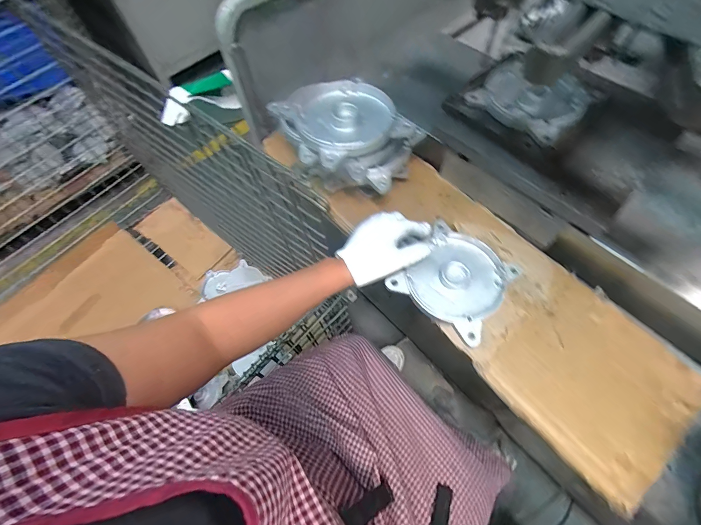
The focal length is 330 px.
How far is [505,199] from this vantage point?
527 millimetres

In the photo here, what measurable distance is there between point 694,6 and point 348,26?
0.547 metres

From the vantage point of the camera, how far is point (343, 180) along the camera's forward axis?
54.1 centimetres

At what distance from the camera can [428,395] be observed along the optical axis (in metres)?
1.049

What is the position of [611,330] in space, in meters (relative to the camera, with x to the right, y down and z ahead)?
(0.350, 0.092, 0.448)

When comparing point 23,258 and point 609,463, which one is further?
point 23,258

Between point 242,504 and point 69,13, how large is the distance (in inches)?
64.14

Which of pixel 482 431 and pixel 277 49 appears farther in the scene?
pixel 482 431

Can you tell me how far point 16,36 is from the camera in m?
0.842

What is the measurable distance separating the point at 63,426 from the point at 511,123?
57.1cm

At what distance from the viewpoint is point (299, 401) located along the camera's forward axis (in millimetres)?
532

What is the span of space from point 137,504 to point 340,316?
791 mm

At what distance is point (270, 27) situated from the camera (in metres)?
0.521

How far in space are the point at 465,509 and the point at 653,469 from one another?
0.855ft

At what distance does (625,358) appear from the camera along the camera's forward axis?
43.2 centimetres

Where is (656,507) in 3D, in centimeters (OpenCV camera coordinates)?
(34.9, 27.9, 38.2)

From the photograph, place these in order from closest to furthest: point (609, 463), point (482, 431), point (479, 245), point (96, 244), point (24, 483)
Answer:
point (24, 483), point (609, 463), point (479, 245), point (482, 431), point (96, 244)

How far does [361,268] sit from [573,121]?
366 mm

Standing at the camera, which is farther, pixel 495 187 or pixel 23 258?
pixel 23 258

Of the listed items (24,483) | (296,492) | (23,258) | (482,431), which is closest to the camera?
(24,483)

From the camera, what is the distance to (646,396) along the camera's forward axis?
16.17 inches

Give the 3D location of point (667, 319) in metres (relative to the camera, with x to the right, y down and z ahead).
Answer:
(0.452, 0.081, 0.477)

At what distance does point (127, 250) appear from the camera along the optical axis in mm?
1274
